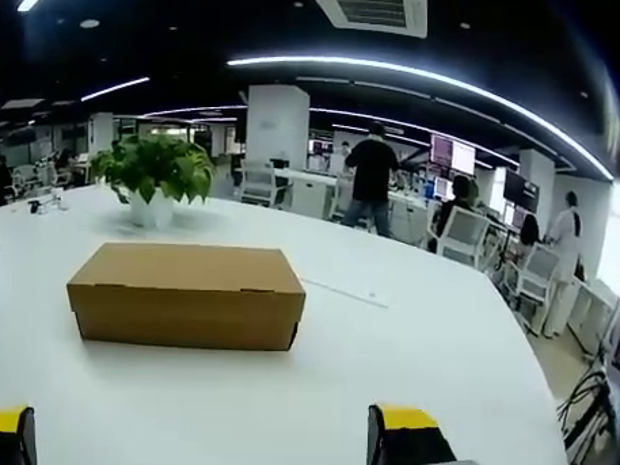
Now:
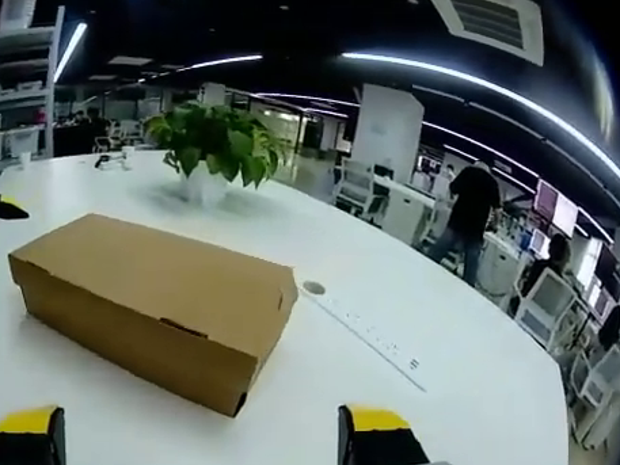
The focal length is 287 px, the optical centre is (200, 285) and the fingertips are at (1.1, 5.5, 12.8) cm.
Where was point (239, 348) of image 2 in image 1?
[293, 291]
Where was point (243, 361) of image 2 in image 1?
[297, 299]
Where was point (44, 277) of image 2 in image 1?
[118, 292]
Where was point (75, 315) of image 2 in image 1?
[142, 317]
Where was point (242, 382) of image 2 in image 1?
[295, 316]
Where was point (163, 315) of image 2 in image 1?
[238, 288]
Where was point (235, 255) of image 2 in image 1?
[235, 248]
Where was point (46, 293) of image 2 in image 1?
[113, 307]
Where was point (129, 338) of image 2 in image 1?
[201, 316]
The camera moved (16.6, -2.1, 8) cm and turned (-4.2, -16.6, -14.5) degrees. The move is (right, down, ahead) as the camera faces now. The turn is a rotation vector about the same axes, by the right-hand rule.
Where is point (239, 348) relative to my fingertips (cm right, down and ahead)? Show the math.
In image 1: (293, 291)
Lens distortion: small
Corrected for the turn = (293, 291) rotated by (4.2, 16.6, 14.5) degrees = (394, 308)
Shift in x = 394 − 239 = 155 px
Pixels from centre = 394 − 200 = 194 px
Depth = (focal length × move right − pixels from centre × move ahead) / shift = (287 × 16.6 − 194 × 8) / 155 = (4764.2 − 1552) / 155 = 3212.2 / 155 = 20.7 cm
Right of the camera ≈ 2.9 cm
Down from the camera ≈ 4.7 cm
From the fingertips = (right, down, depth) − fingertips = (2.9, 4.7, 20.7) − (1.1, 5.5, 12.8) = (1.8, -0.8, 7.9) cm
Between the fingers? no
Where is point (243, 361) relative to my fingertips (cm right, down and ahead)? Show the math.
In image 1: (297, 299)
Lens distortion: small
Corrected for the turn = (297, 299) rotated by (4.2, 16.6, 14.5) degrees = (396, 318)
Shift in x = 396 − 243 = 153 px
Pixels from centre = 396 − 200 = 196 px
Depth = (focal length × move right − pixels from centre × move ahead) / shift = (287 × 16.6 − 196 × 8) / 153 = (4764.2 − 1568) / 153 = 3196.2 / 153 = 20.9 cm
Right of the camera ≈ 3.2 cm
Down from the camera ≈ 5.7 cm
From the fingertips = (right, down, depth) − fingertips = (3.2, 5.7, 20.9) − (1.1, 5.5, 12.8) = (2.1, 0.2, 8.1) cm
Between the fingers? no
